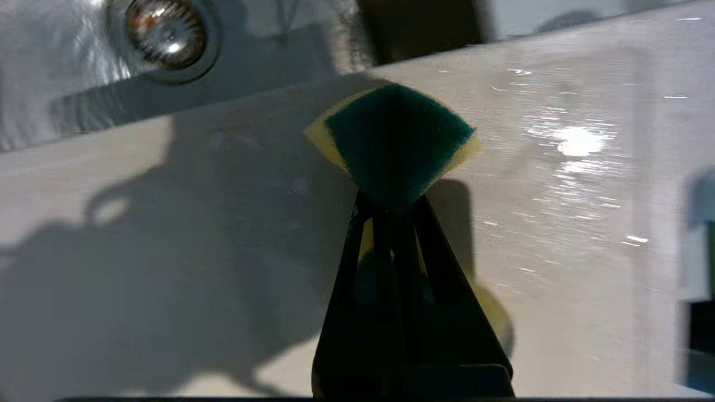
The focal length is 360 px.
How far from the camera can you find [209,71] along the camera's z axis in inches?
18.26

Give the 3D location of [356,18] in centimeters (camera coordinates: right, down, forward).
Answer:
(-0.3, -26.5, 50.8)

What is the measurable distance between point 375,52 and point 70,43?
366mm

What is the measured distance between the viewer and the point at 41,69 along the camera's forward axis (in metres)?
0.396

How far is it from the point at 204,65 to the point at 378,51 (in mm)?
233

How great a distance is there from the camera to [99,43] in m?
0.414

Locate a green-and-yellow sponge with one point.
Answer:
(394, 140)

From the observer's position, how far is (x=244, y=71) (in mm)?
480

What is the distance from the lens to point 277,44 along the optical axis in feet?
1.607

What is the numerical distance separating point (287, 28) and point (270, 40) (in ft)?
0.099

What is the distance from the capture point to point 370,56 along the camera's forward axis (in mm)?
520

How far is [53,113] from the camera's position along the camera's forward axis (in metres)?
0.405

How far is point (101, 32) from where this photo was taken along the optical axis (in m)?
0.413

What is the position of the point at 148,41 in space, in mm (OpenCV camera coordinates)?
(-252, -199, 433)

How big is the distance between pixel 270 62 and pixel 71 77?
228 mm
